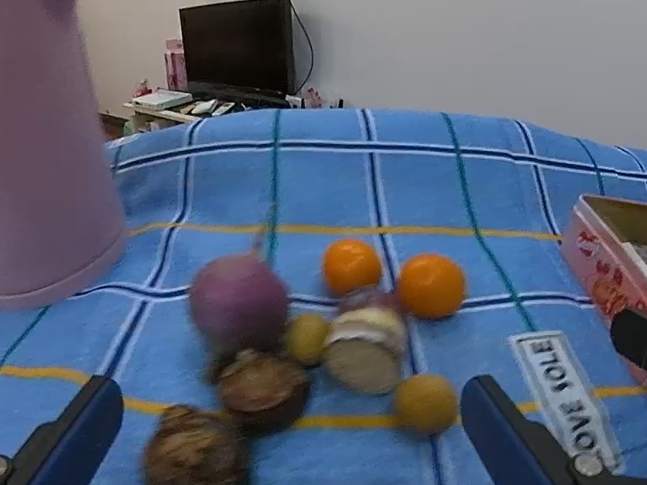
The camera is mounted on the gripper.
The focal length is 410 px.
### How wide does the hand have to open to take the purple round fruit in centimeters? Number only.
4.7

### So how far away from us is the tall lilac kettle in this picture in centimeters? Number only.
19.0

